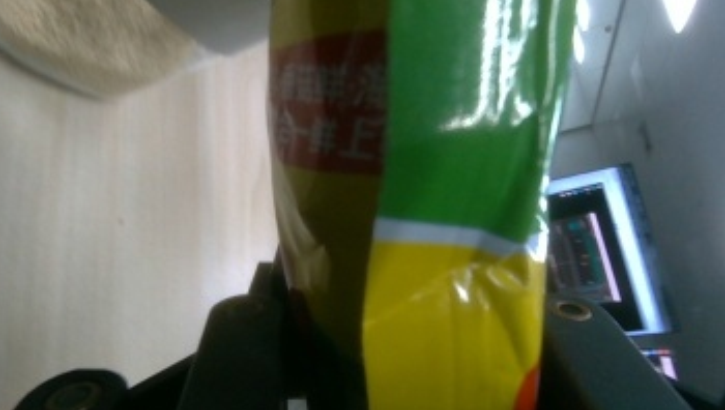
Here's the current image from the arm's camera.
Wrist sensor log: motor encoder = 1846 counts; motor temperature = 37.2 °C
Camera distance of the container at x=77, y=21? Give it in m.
0.163
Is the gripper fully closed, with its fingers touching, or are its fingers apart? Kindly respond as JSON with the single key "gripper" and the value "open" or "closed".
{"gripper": "open"}
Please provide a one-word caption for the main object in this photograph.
Packet
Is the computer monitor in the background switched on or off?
The monitor is switched on.
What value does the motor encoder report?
The motor encoder reports 1846 counts.
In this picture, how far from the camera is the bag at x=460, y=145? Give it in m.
0.054
